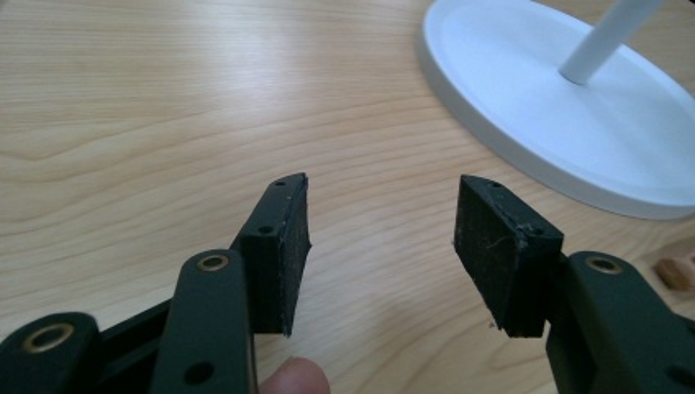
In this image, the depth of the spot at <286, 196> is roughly 9 cm.
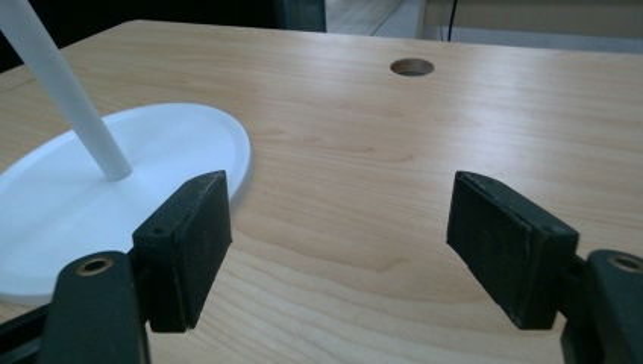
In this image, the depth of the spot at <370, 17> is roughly 255 cm.
